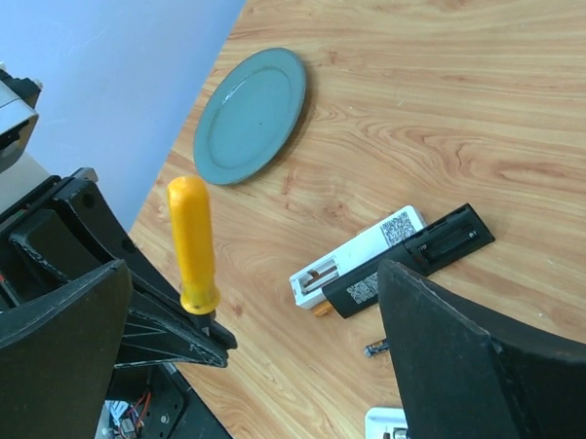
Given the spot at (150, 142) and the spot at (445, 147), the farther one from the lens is the spot at (150, 142).
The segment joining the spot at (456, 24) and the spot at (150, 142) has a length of 21 in.
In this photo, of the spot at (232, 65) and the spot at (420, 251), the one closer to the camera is the spot at (420, 251).
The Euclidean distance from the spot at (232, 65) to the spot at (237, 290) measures 16 in.
